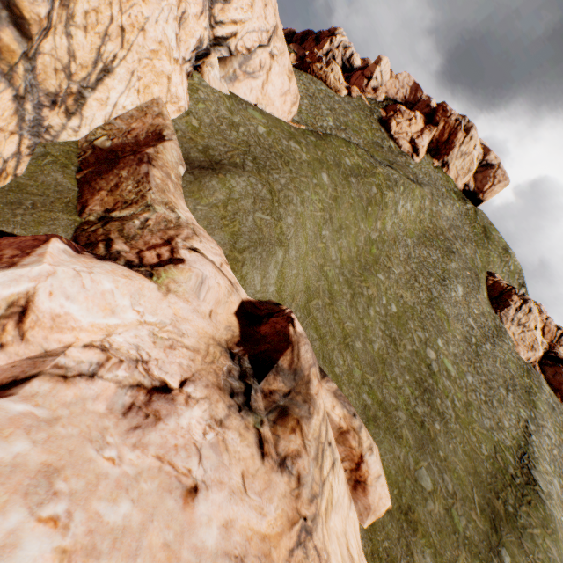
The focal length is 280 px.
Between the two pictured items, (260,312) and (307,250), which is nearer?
(260,312)

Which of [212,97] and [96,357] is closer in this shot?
[96,357]

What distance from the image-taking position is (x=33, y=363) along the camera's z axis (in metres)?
6.31

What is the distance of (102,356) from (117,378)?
2.30ft

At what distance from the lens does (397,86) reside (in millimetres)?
68938

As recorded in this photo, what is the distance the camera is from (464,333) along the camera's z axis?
3597cm

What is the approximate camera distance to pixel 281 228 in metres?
18.6

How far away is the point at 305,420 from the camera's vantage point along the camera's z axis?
10914 mm

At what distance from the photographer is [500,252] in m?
64.0

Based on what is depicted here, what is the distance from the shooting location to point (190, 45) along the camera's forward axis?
18578 mm

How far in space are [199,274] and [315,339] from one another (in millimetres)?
9902

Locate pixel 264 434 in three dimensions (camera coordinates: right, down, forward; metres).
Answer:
(-0.60, 5.36, 9.88)

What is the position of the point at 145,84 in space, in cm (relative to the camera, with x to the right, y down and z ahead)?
(-749, -1088, 1551)

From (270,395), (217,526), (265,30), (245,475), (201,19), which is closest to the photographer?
(217,526)

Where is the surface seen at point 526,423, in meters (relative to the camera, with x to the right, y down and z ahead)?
(26.56, 15.40, 30.52)

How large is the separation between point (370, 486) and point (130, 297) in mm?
13353

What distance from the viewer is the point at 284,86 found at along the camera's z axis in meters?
28.6

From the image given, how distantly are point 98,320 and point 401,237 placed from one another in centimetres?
3641

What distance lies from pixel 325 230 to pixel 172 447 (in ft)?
65.3

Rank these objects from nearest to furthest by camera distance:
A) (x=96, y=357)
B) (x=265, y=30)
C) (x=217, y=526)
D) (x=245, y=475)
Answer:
(x=217, y=526) → (x=96, y=357) → (x=245, y=475) → (x=265, y=30)

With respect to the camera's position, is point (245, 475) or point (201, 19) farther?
point (201, 19)

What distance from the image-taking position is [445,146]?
63.8 m

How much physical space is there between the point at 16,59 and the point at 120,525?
13.2 meters
